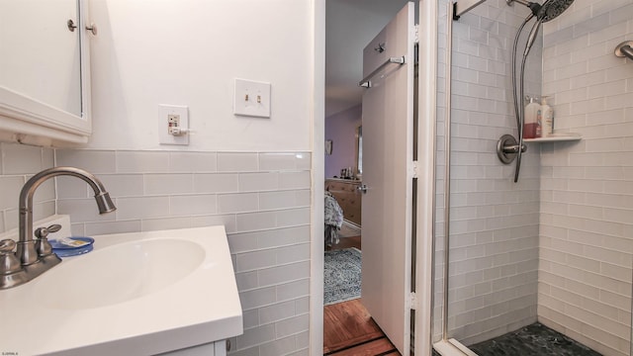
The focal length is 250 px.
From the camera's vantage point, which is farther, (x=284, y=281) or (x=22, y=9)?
(x=284, y=281)

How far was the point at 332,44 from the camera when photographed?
2.77 metres

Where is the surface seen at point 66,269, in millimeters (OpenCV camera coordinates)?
(-574, 210, 564)

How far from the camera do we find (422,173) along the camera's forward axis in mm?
1342

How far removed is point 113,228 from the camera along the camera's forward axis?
0.83m

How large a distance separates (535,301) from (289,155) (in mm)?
1792

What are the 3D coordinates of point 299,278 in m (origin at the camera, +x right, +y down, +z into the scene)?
(-0.08, 0.45, 1.09)

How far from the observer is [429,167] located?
131cm

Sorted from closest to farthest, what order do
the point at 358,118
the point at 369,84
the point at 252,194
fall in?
the point at 252,194 → the point at 369,84 → the point at 358,118

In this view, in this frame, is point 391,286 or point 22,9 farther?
point 391,286

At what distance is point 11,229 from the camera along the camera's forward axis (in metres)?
0.58

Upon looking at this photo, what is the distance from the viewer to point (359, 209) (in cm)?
432

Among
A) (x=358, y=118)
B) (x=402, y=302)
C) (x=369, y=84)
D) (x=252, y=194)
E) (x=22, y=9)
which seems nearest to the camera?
(x=22, y=9)

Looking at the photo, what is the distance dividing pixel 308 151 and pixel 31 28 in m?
0.83

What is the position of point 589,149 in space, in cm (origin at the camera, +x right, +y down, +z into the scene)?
(147, -15, 132)

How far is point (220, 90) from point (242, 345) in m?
1.01

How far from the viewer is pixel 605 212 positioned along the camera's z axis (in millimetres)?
1272

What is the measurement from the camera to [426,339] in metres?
1.34

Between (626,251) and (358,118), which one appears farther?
(358,118)

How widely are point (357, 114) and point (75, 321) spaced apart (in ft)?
17.0

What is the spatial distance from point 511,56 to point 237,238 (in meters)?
1.78

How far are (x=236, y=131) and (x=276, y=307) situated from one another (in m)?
0.75

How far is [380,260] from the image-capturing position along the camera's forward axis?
1.66 m
